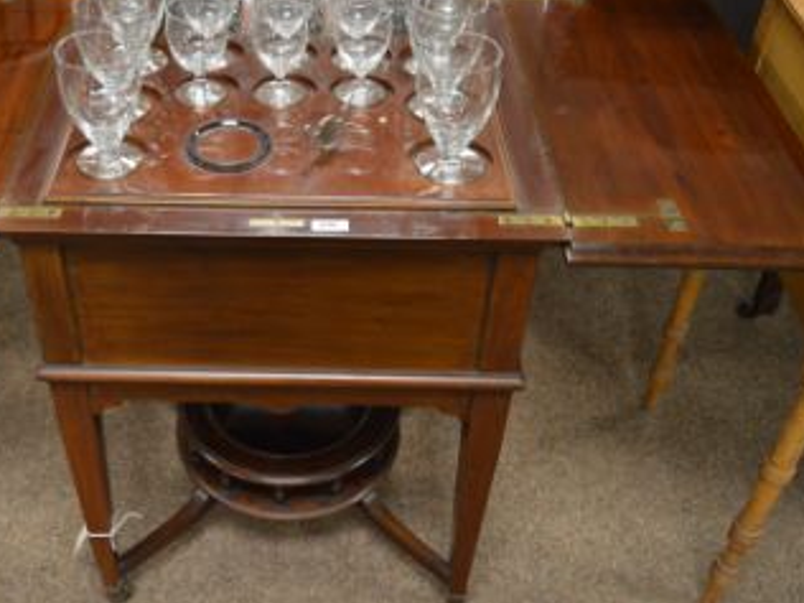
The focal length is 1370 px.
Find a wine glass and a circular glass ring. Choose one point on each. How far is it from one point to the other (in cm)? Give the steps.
Wine glass: pixel (461, 118), depth ≈ 136.0 cm
Circular glass ring: pixel (230, 131), depth ≈ 141.3 cm
Difference across the image ≈ 23.2 cm
Depth difference = 141.3 − 136.0 = 5.3 cm
Total distance = √(difference across the image² + depth difference²) = √(23.2² + 5.3²) = 23.8 cm
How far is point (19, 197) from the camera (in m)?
1.323
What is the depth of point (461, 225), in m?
1.277
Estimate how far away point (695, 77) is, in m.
1.508
